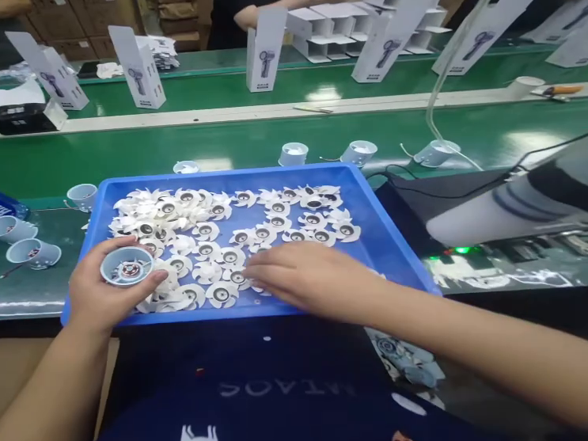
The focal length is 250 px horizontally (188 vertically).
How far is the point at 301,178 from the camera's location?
0.496 meters

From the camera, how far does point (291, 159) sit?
1.775 feet

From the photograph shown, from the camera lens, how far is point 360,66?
0.818 m

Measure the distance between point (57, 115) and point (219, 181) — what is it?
0.586 m

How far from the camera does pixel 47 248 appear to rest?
31.8cm

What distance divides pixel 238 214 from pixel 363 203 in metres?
0.205

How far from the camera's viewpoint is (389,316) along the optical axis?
9.29 inches

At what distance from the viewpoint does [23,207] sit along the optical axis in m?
0.353

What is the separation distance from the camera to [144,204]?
376 millimetres

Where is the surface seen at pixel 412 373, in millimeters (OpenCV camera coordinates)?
(355, 654, 1028)

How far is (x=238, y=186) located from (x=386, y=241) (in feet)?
0.865

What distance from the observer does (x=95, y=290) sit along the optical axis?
0.203 m

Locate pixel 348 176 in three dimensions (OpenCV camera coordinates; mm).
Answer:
(87, -102, 471)

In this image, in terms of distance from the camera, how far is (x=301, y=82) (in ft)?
3.849

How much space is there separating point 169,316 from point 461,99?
1036 millimetres

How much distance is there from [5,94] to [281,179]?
0.785 m

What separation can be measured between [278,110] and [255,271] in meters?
0.647

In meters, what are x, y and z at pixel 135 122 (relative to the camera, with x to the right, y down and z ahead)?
(-0.424, -0.357, 0.568)
